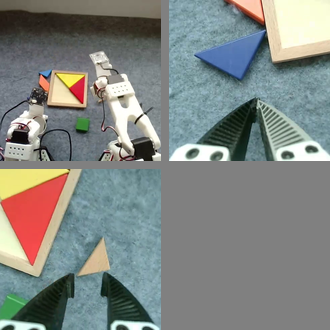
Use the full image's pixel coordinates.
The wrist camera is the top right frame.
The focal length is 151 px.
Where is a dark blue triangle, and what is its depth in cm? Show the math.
Location: (232, 55)
Edges: (229, 42), (242, 78)
Apparent span = √((242 - 229)² + (78 - 42)²) = 38 px
Actual span ≈ 3.3 cm
Distance from the camera = focal length × actual span / apparent span = 151 × 3.3 / 38 = 13.1 cm
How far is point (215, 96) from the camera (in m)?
0.138
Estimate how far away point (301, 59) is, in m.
0.133
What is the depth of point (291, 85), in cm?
13.2
